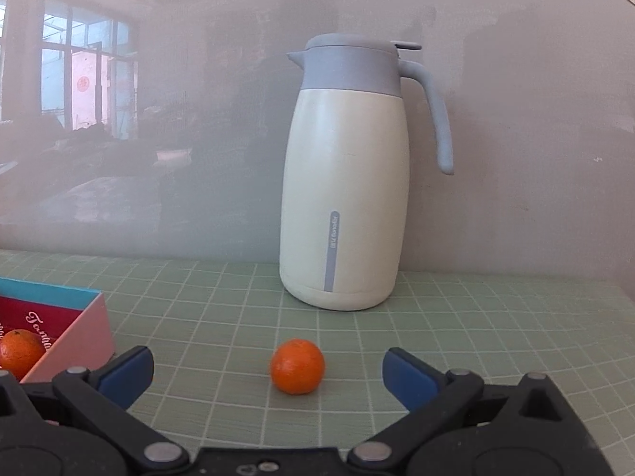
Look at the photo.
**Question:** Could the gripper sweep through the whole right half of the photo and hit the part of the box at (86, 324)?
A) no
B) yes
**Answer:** A

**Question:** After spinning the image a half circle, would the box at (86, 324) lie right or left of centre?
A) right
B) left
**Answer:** A

